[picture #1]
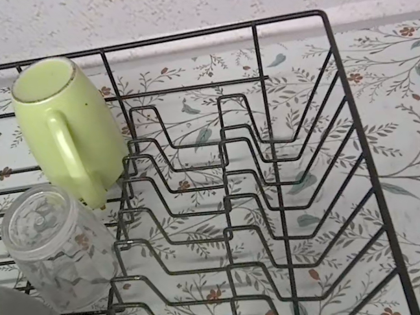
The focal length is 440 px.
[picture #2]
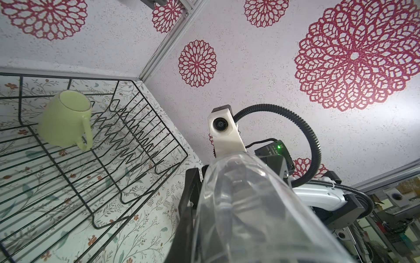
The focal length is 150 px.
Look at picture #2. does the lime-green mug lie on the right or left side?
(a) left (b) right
(a)
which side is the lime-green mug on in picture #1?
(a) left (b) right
(a)
